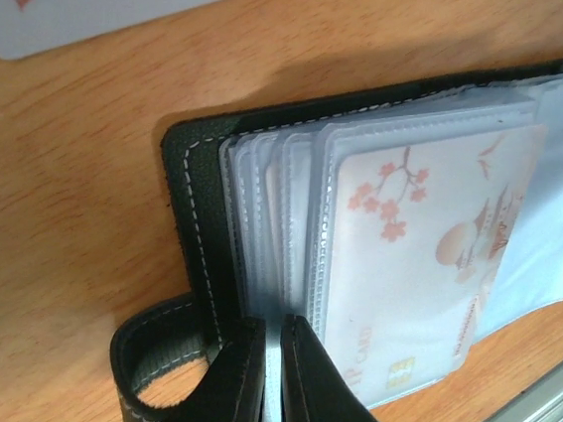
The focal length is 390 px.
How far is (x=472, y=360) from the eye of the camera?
0.177m

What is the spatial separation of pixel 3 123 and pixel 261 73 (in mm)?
45

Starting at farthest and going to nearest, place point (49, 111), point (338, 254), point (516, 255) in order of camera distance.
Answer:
point (516, 255)
point (338, 254)
point (49, 111)

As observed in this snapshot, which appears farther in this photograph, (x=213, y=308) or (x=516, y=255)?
(x=516, y=255)

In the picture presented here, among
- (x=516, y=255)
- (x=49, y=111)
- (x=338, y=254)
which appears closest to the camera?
(x=49, y=111)

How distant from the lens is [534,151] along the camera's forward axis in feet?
0.308

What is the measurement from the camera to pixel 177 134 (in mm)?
71

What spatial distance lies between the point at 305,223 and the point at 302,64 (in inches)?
1.26

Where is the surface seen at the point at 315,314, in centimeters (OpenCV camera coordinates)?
(0.8, 2.4, 9.0)

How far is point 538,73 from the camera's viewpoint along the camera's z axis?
10.4 cm

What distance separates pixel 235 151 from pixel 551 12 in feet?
0.295

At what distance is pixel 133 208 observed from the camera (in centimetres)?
7.6

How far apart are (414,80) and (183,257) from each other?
67mm

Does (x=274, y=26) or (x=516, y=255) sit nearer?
(x=274, y=26)

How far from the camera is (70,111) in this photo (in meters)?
0.064

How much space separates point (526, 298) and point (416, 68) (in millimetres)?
108

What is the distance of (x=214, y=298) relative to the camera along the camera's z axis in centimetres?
8.9

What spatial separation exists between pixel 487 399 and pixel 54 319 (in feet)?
0.700

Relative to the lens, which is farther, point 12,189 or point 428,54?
point 428,54

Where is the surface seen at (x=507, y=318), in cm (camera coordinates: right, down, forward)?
(8.6, 4.1, 15.0)

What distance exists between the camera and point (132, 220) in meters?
0.078

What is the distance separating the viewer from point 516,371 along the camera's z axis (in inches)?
8.13

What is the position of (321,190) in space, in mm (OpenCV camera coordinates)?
(8, -4, 75)
